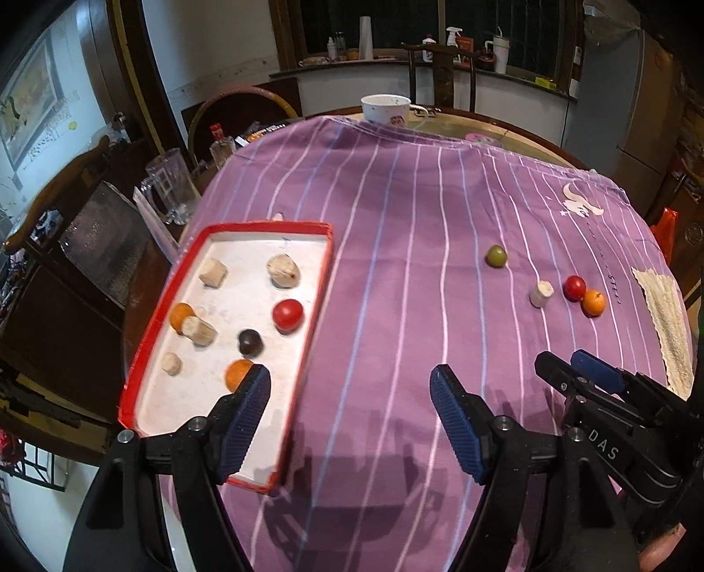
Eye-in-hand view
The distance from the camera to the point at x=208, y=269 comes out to 30.3 centimeters.
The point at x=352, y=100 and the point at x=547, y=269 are 150.0 centimeters apart.
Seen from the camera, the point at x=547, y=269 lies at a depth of 29.4 centimeters.
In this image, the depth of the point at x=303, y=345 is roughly 24.2 centimeters.
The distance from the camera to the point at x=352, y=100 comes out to 127.7 centimeters.
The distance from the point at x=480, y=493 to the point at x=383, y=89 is 170.7 centimeters.
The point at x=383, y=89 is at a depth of 120.5 centimeters.
